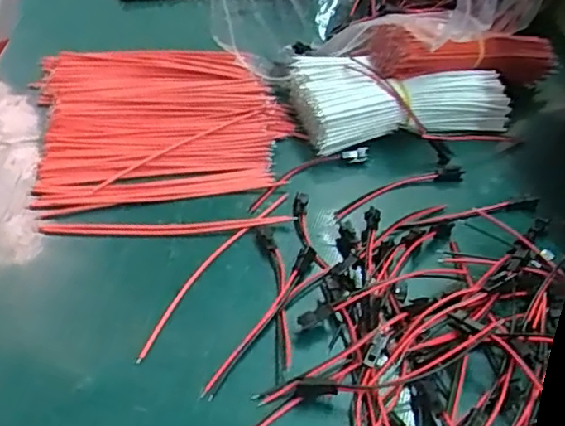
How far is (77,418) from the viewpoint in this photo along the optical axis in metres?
0.27

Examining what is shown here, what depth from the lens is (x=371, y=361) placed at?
11.31 inches

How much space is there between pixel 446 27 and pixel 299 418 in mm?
253

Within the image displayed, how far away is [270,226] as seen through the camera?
14.31 inches

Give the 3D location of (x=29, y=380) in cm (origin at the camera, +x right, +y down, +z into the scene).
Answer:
(-11.4, 7.5, 28.0)

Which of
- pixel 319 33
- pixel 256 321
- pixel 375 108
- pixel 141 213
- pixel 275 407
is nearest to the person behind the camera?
pixel 275 407

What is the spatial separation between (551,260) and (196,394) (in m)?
0.20

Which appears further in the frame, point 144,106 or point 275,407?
point 144,106

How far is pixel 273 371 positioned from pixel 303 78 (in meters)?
0.21

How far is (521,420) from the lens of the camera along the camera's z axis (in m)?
0.27

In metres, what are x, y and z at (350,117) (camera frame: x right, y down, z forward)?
(0.045, -0.063, 0.408)

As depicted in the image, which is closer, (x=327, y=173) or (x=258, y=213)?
(x=258, y=213)

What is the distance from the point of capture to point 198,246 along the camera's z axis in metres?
0.35

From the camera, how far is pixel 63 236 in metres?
0.35

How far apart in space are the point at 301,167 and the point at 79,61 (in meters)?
0.19

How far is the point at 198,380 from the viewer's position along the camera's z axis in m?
0.29

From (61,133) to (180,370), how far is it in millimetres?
197

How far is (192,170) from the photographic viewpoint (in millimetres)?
397

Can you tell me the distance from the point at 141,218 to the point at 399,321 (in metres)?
0.16

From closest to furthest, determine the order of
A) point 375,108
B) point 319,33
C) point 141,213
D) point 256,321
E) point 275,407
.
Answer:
point 275,407, point 256,321, point 141,213, point 375,108, point 319,33

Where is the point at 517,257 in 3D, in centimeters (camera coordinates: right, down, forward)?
(12.7, 2.4, 33.5)

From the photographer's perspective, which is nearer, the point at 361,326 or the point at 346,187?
the point at 361,326

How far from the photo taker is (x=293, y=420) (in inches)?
11.08
